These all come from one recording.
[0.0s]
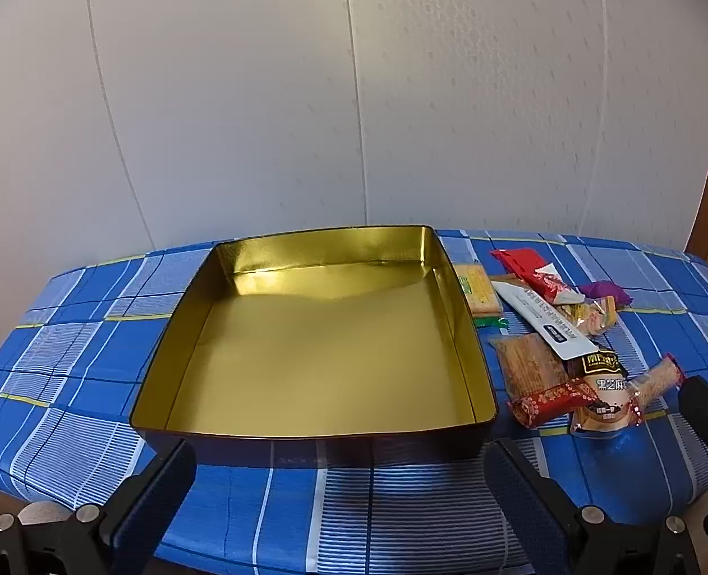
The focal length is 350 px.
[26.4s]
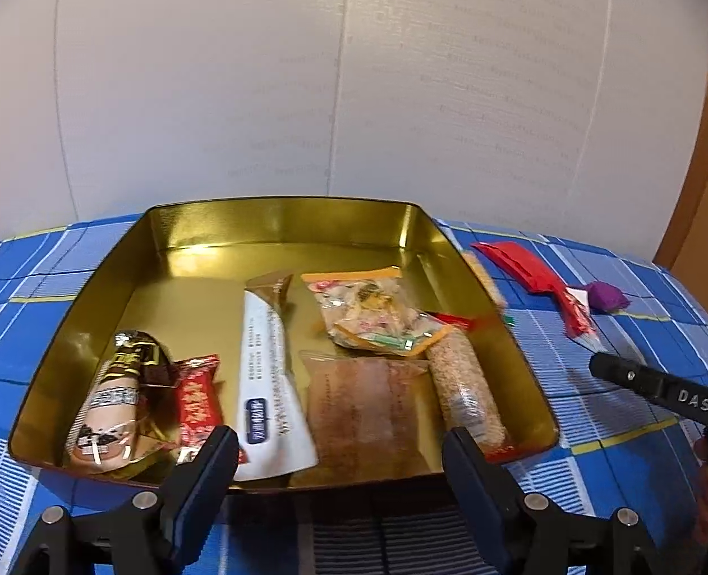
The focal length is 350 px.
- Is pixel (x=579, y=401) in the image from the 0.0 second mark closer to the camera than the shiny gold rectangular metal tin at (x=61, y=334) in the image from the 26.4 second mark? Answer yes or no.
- no
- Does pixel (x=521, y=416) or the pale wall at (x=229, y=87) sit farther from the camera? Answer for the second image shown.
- the pale wall at (x=229, y=87)
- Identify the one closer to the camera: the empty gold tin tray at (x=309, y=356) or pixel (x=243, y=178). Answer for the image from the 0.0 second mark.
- the empty gold tin tray at (x=309, y=356)
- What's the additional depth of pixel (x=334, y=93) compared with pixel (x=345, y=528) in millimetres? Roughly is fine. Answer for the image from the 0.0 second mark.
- approx. 242 millimeters
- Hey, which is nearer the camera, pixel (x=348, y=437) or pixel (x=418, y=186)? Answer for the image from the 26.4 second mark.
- pixel (x=348, y=437)
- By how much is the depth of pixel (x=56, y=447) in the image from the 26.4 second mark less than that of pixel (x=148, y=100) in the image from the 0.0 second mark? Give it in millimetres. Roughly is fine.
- 287 millimeters
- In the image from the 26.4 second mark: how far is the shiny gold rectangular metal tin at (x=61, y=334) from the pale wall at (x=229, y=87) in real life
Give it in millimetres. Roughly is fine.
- approx. 344 millimeters
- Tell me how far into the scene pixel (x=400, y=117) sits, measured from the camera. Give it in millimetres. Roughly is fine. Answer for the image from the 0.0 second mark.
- approx. 453 millimeters
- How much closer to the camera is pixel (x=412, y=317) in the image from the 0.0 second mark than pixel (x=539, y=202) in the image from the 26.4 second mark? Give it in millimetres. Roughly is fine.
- 140 millimeters
